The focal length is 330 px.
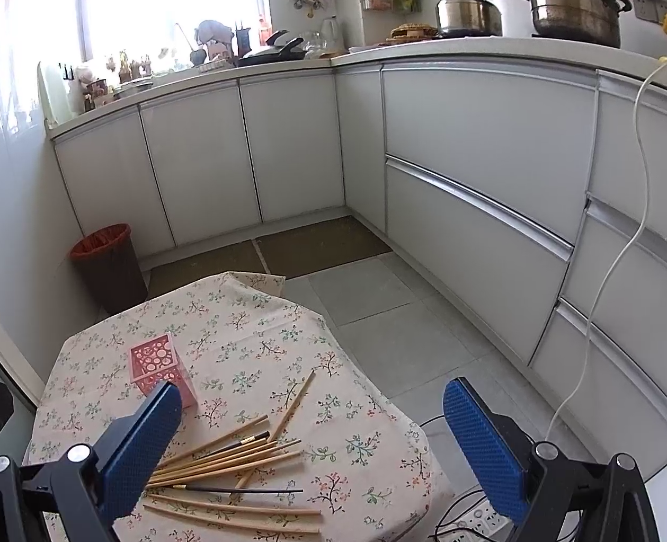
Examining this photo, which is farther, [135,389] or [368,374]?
[368,374]

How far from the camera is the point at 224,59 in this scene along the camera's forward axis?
1338 mm

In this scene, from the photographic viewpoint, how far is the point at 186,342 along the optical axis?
574 mm

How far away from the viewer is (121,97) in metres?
1.215

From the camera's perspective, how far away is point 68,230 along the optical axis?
966 millimetres

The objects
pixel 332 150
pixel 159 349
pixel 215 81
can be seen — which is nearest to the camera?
pixel 159 349

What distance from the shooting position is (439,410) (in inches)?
27.37

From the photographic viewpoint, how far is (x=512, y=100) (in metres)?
0.520

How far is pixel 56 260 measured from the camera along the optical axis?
2.768 feet

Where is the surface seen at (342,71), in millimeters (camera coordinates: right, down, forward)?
(47, -805, 1141)

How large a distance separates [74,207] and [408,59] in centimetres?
135.7

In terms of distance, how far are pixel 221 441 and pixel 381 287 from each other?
0.809 metres

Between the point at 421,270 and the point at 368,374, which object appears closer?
the point at 368,374

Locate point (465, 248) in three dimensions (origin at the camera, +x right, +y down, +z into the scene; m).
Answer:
(0.353, -0.063, 0.821)

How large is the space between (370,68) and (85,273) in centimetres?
125.0

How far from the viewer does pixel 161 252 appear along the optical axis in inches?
51.65

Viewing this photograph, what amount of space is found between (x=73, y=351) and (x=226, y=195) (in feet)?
3.025

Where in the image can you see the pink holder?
(157, 362)
